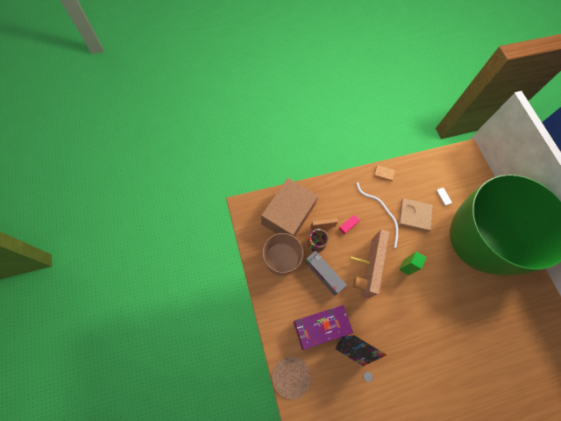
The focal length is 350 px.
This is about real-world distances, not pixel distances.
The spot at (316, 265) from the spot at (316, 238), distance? About 9.9 cm
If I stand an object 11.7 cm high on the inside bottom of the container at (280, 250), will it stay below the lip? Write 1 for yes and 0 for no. 0
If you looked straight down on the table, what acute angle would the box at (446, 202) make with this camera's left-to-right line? About 70 degrees
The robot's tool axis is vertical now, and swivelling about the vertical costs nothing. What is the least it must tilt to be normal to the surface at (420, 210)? About 1 degree
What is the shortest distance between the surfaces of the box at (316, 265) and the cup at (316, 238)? About 0.9 cm
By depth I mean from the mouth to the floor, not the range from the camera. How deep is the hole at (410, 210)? About 0.5 cm
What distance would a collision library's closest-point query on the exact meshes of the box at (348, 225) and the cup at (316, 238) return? About 5.2 cm
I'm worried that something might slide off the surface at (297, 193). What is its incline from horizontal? About 0 degrees
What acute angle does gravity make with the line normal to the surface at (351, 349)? About 77 degrees
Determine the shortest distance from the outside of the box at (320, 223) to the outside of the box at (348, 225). About 1.1 cm
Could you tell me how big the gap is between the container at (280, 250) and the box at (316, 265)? About 1.4 cm
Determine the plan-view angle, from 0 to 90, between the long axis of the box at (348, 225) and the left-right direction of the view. About 41 degrees
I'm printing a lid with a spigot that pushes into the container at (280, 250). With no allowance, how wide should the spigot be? About 10.0 cm
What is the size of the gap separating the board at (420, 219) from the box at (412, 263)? About 9.8 cm
